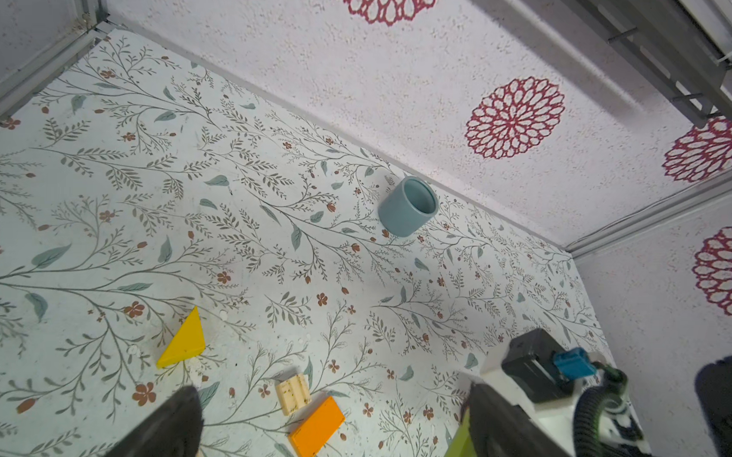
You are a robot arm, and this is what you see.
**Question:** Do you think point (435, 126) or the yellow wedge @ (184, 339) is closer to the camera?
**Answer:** the yellow wedge @ (184, 339)

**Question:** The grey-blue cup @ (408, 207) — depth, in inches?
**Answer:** 18.4 inches

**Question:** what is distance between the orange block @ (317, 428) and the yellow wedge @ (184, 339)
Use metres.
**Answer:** 0.160 metres

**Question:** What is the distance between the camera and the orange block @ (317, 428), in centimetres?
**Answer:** 29.6 centimetres

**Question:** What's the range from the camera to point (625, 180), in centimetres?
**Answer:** 73.0 centimetres

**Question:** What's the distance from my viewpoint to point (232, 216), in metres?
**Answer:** 0.374 metres

